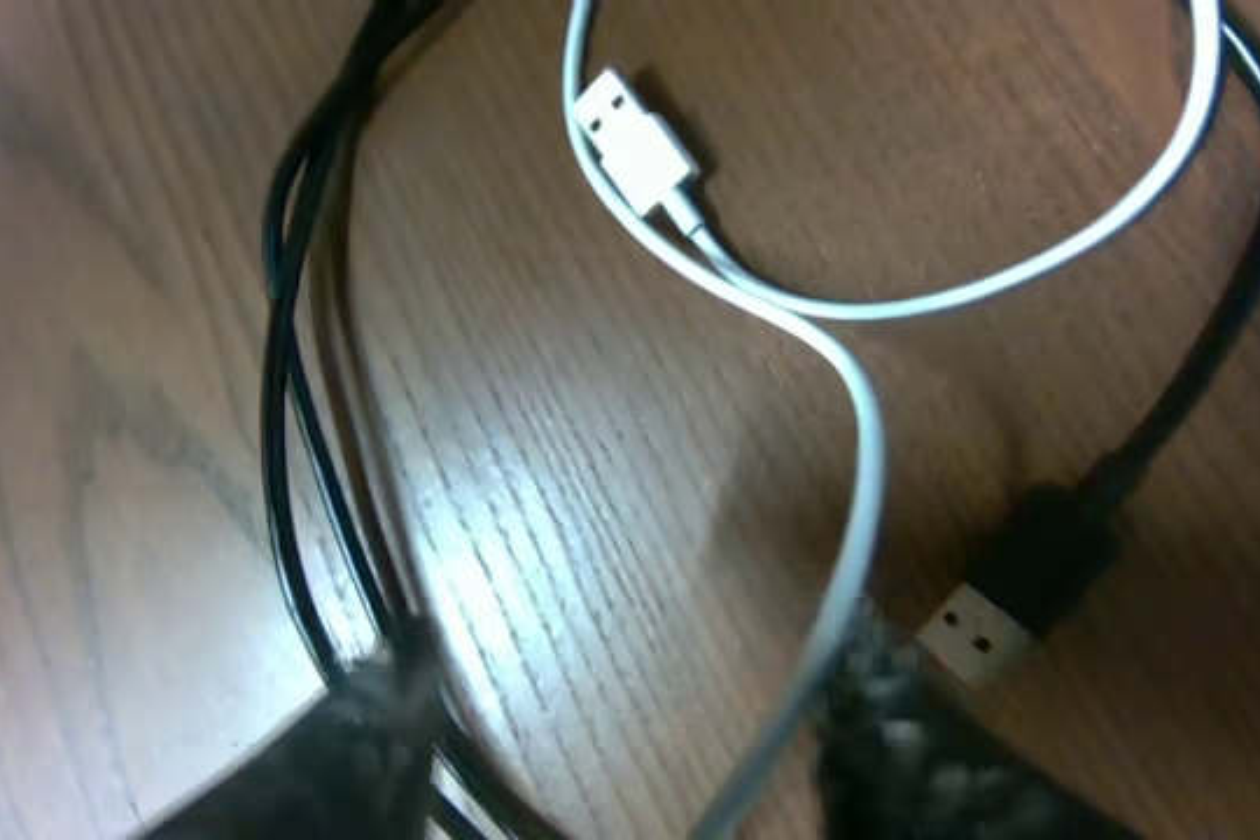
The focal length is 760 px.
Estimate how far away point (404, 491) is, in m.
0.16
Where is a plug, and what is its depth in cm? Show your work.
Location: (1048, 551)
Edge pixels: (946, 669), (1094, 500)
Apparent span = sqrt((1094 - 946)^2 + (669 - 500)^2) = 225 px
Real span: about 3.8 cm
Depth = focal length * real span / apparent span = 760 * 3.8 / 225 = 12.8 cm
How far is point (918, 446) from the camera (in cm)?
13.6
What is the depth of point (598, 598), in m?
0.15
